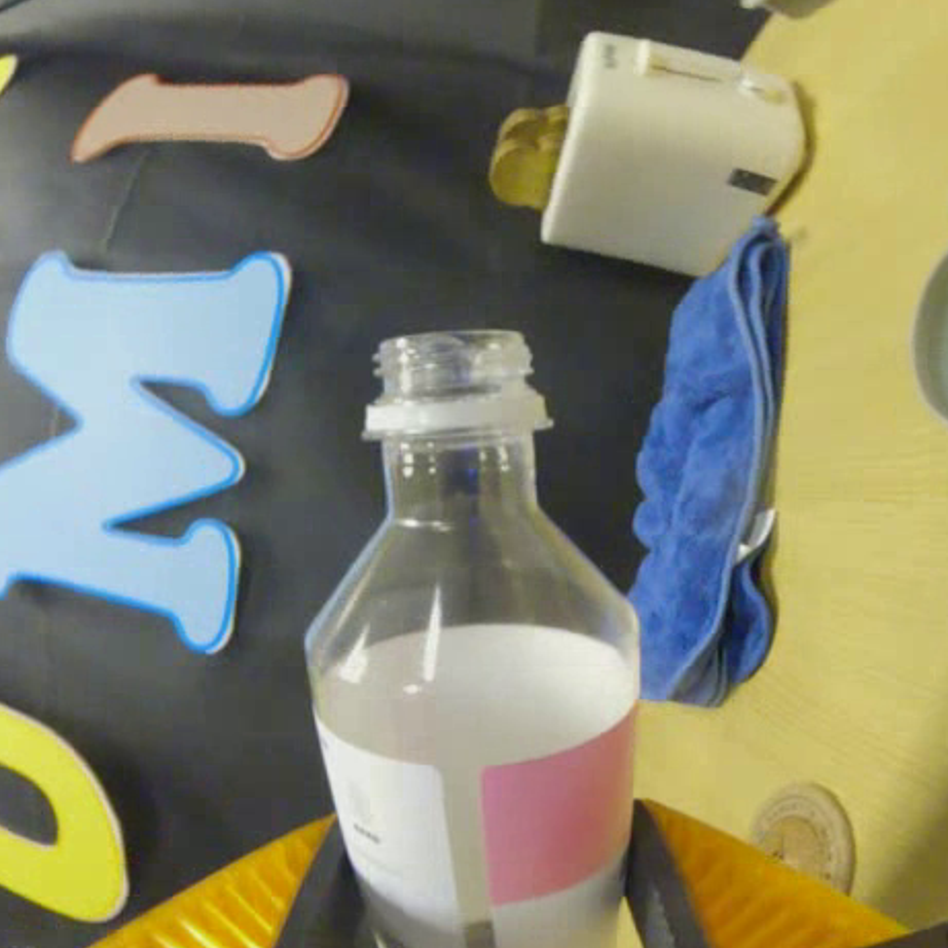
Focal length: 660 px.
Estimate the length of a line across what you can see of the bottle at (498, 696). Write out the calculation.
Real size ≈ 5.4 cm
Opposite edges: (311, 696), (638, 696)
Size in pixels = 638 - 311 = 327 px
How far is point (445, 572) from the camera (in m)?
0.10
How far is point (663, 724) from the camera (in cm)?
46.0
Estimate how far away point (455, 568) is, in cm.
10.1
